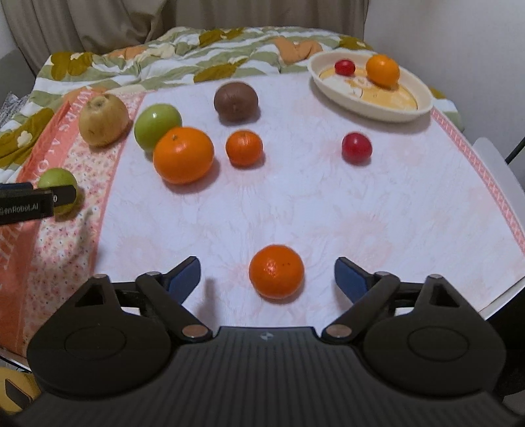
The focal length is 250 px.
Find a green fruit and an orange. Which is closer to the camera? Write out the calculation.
Green fruit: pixel (157, 119), depth ≈ 22.3 cm
Orange: pixel (184, 153), depth ≈ 20.1 cm
Comparison: 20.1 < 22.3
Closer: orange
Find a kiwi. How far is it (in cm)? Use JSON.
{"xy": [236, 101], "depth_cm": 25.8}
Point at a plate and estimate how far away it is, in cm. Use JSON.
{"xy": [321, 61], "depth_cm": 34.4}
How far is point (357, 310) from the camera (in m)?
0.067
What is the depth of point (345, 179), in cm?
23.0
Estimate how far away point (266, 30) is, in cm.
101.2
